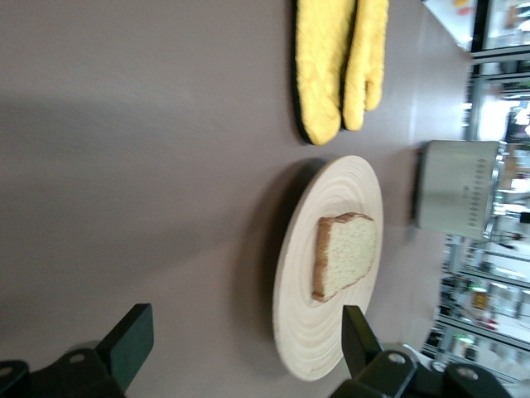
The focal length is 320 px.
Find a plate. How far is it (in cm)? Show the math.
Pixel: (306, 323)
Endpoints: (300, 378), (355, 156)
Size in the image = sqrt((355 - 300)^2 + (378 - 156)^2) = 229 px
True size ≈ 28.3 cm
Distance from the camera = focal length * true size / size in the image = 320 * 28.3 / 229 = 39.5 cm
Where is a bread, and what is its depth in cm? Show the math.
Pixel: (346, 242)
Endpoints: (341, 289), (349, 213)
Size in the image = sqrt((349 - 341)^2 + (289 - 213)^2) = 76 px
True size ≈ 11.0 cm
Distance from the camera = focal length * true size / size in the image = 320 * 11.0 / 76 = 46.3 cm
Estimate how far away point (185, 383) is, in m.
0.295
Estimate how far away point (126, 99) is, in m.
0.217
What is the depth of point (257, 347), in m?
0.379
